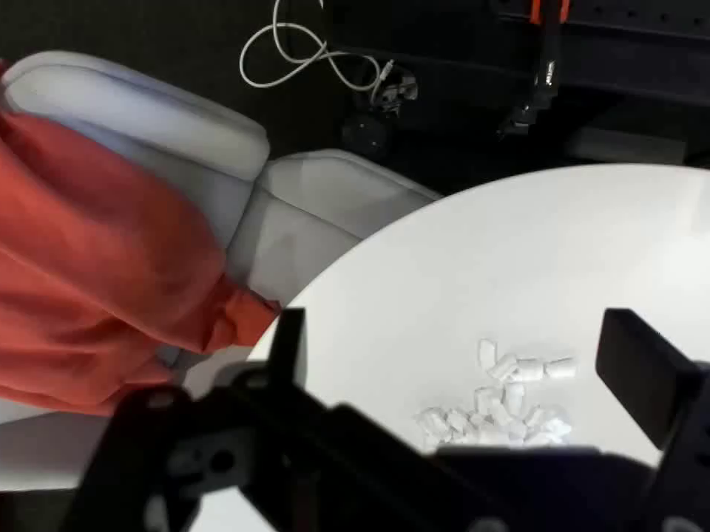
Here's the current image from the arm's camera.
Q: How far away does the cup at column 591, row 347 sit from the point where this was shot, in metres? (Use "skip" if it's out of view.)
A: skip
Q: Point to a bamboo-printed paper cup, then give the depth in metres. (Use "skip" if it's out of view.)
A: skip
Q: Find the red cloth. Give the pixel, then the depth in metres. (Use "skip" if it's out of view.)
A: column 56, row 250, 0.596 m
